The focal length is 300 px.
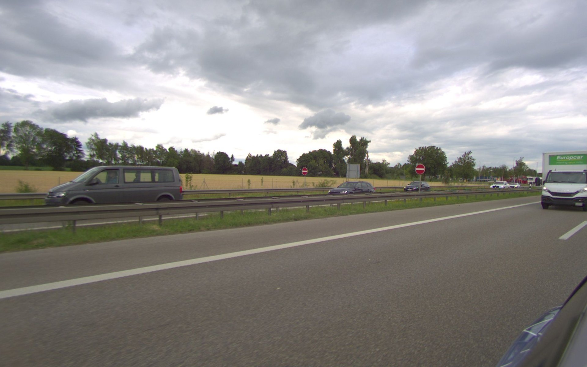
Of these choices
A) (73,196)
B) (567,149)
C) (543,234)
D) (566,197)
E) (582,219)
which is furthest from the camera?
(567,149)

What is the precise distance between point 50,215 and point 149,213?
2.12 meters

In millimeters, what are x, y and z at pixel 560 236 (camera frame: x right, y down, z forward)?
(7430, 1491, 8313)

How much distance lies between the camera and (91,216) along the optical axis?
735 cm

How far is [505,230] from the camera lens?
9280mm

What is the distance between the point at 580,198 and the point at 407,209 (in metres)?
9.66

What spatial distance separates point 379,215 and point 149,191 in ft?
31.2

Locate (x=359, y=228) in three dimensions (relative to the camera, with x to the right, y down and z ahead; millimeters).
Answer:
(2106, 1407, 9111)

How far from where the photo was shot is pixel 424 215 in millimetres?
12814

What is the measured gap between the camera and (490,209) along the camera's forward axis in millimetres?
15480

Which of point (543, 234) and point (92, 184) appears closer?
point (543, 234)

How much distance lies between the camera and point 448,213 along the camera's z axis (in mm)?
13642

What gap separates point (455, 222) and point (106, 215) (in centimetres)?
1101

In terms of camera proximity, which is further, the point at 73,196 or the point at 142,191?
the point at 142,191

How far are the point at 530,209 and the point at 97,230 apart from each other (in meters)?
19.6

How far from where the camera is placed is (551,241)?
7534 mm

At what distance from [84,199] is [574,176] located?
2522 cm

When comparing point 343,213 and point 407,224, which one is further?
point 343,213

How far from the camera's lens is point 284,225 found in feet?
31.7

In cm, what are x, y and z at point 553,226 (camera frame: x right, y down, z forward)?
(883, 150, 1015)

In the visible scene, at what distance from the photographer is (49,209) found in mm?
8437

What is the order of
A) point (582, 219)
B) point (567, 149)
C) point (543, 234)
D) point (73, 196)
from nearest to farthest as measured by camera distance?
point (543, 234) → point (73, 196) → point (582, 219) → point (567, 149)

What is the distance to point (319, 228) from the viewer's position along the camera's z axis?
30.0 ft
